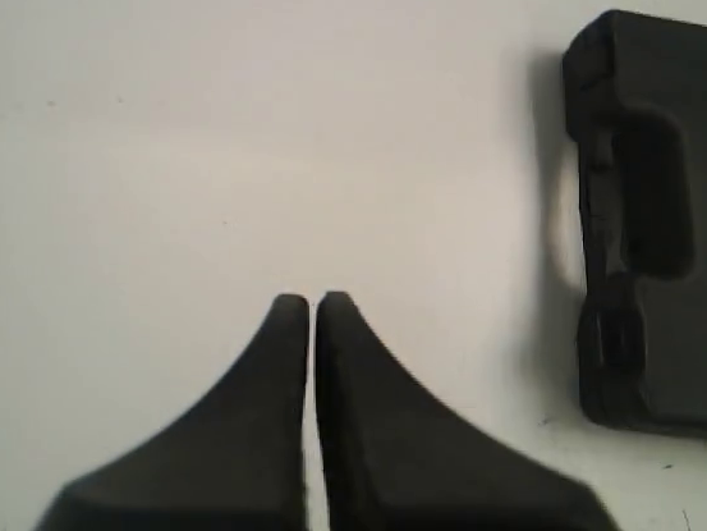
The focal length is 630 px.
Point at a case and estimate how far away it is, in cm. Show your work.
Location: (646, 224)
Edge pixels: (641, 14), (641, 431)
Span in the image = 431 - 14 = 417 px
Real span ≈ 26.1 cm
Depth = focal length × real span / span in the image = 630 × 26.1 / 417 = 39.4 cm
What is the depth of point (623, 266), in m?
0.375
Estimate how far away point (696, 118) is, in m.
0.397
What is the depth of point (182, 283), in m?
0.378
